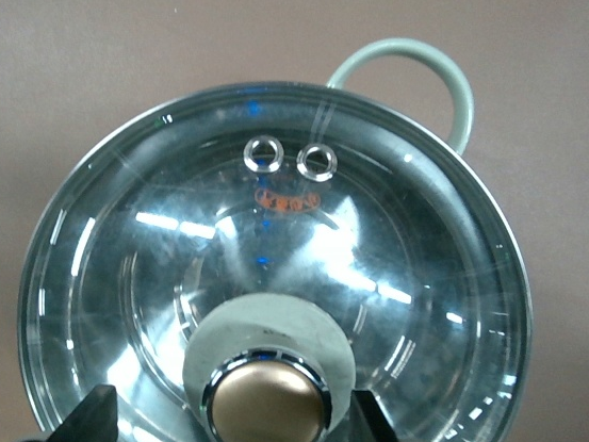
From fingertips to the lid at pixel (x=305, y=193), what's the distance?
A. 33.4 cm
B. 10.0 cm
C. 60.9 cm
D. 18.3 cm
B

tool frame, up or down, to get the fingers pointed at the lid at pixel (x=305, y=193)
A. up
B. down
A

